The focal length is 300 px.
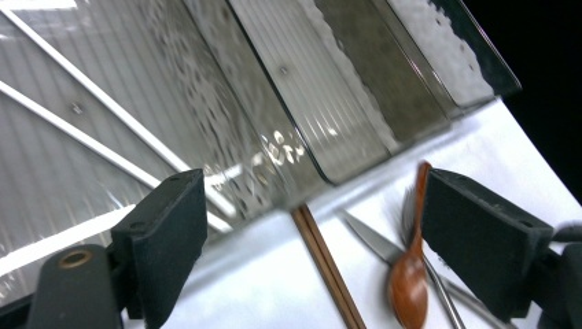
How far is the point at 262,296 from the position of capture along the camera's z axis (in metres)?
0.213

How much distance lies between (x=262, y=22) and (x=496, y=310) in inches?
12.57

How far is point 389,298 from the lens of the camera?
0.838 feet

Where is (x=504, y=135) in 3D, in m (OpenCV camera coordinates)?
(0.319, -0.045, 0.442)

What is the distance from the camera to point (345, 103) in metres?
0.323

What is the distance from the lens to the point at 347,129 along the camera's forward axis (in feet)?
1.016

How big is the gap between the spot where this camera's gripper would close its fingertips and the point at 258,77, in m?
0.114

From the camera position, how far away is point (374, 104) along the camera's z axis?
331 mm

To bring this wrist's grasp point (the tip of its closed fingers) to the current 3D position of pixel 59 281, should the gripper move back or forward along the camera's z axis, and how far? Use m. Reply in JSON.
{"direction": "back", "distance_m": 0.060}

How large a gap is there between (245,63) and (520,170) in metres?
0.428

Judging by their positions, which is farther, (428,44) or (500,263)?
(428,44)

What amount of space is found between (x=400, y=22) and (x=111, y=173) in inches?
11.17

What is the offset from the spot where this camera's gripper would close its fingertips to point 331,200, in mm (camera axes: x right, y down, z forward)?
(27, 25, 155)

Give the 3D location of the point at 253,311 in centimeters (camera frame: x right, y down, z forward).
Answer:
(-2.6, 10.2, 20.6)

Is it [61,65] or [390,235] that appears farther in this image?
[390,235]

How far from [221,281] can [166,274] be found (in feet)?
0.481

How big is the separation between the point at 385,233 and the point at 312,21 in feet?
0.837

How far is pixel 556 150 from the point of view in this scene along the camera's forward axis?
27.28 inches

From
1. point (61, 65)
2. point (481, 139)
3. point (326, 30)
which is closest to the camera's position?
point (61, 65)

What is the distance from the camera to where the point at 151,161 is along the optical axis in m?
0.214

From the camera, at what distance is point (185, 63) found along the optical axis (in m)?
0.219

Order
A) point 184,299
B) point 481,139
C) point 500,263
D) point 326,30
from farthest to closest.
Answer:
1. point 481,139
2. point 326,30
3. point 184,299
4. point 500,263

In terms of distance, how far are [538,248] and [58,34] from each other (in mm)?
301

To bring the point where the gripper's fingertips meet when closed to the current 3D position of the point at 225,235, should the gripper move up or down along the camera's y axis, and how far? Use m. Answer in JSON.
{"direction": "down", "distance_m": 0.044}

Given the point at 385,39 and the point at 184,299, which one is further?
the point at 385,39

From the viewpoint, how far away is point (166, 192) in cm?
7.9

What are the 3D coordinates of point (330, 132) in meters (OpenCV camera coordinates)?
(0.039, -0.033, 0.298)
